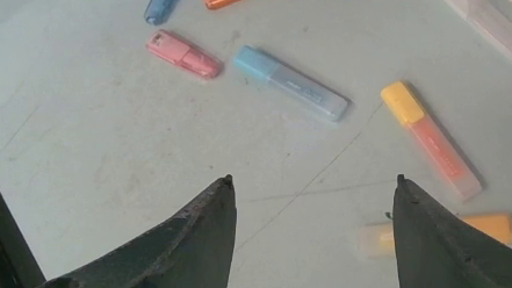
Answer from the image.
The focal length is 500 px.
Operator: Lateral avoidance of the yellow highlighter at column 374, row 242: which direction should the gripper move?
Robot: left
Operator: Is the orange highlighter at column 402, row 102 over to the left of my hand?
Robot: Nope
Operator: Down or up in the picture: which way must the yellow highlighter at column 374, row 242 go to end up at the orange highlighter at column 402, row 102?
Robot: up
